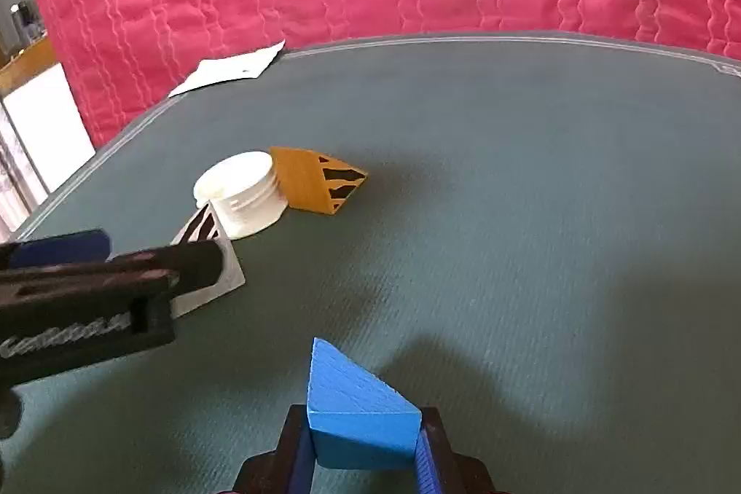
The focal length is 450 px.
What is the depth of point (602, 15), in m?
0.395
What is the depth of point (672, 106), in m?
0.261
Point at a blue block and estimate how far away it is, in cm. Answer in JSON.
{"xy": [361, 425], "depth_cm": 10.7}
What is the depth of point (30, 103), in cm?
127.3
